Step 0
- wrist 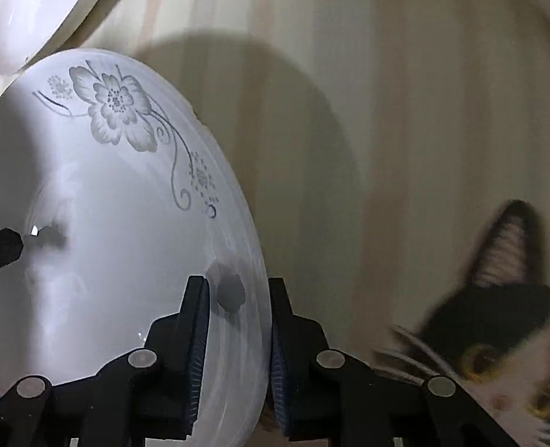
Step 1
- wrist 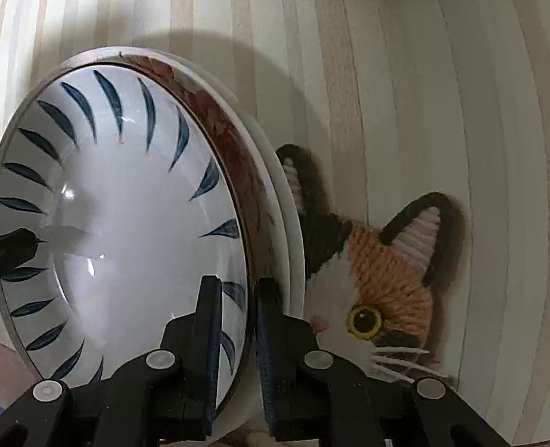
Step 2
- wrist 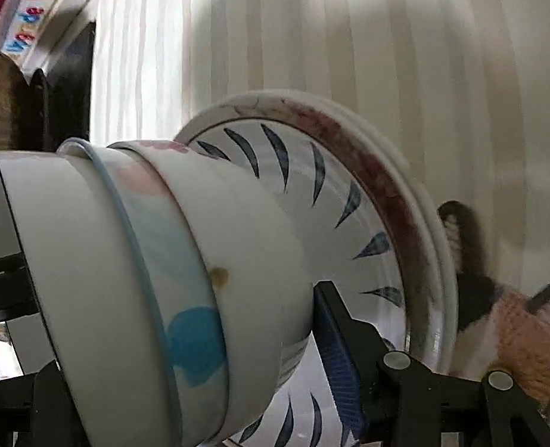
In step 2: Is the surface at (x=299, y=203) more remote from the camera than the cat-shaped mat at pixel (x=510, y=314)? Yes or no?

yes

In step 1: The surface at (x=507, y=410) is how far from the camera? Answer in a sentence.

The surface at (x=507, y=410) has a depth from the camera of 5.4 in.

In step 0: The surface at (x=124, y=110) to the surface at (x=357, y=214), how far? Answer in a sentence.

distance from the surface at (x=124, y=110) to the surface at (x=357, y=214) is roughly 4.0 in

